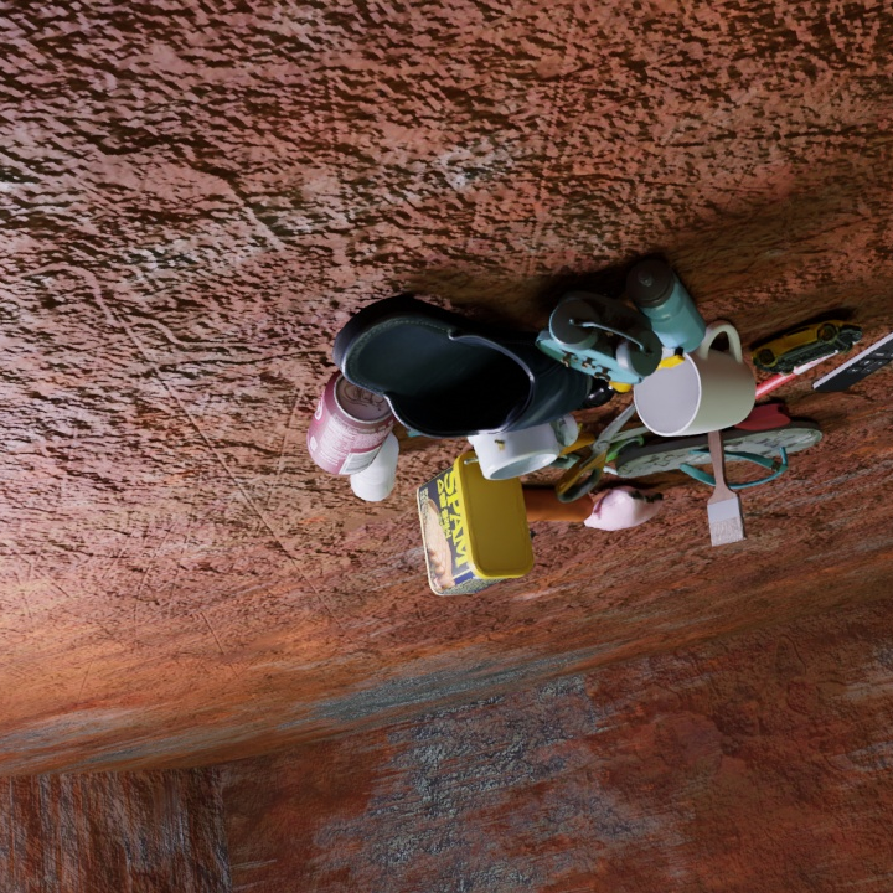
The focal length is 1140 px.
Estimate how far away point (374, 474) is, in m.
1.071
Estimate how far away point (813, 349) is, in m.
1.044
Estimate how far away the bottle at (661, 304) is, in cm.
89.8
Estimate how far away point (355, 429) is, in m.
0.926
